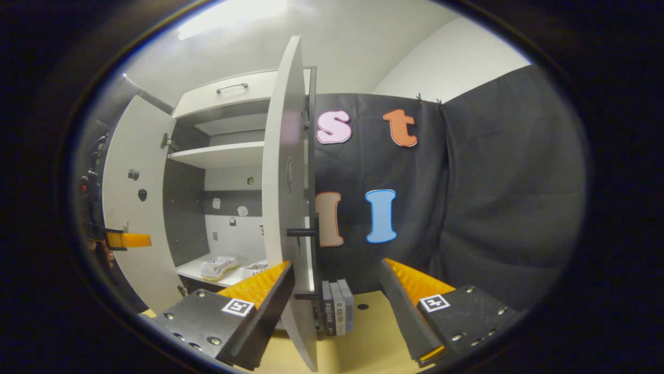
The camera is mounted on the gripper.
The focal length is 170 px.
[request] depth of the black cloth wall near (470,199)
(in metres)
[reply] approximately 0.563m
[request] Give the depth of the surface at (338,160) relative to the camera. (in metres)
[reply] approximately 0.833m
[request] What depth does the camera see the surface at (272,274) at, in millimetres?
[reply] approximately 114mm
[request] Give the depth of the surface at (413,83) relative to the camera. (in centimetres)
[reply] approximately 107.5cm
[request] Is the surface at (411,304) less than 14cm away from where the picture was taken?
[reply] yes
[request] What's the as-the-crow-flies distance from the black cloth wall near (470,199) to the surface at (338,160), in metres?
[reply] approximately 0.673m
